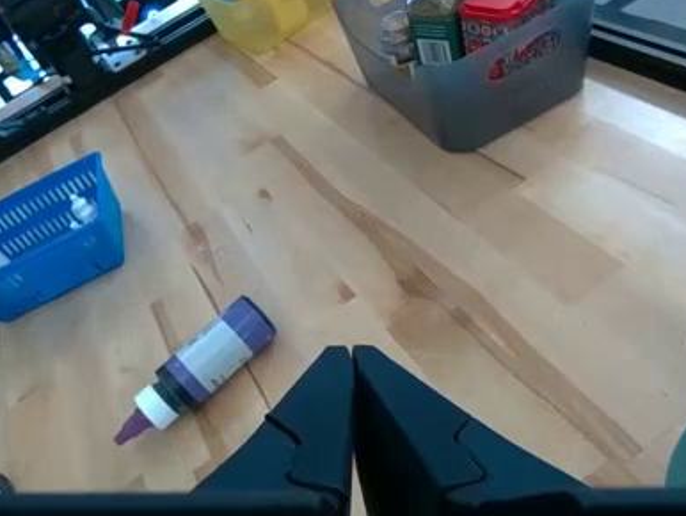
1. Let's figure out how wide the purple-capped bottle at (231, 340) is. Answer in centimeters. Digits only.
3.4
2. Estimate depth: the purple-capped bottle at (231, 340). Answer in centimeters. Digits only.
36.0
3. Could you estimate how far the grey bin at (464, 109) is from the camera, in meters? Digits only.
0.406
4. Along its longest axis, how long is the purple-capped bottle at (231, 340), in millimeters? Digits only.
121
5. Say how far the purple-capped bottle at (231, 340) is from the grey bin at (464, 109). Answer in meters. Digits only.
0.229
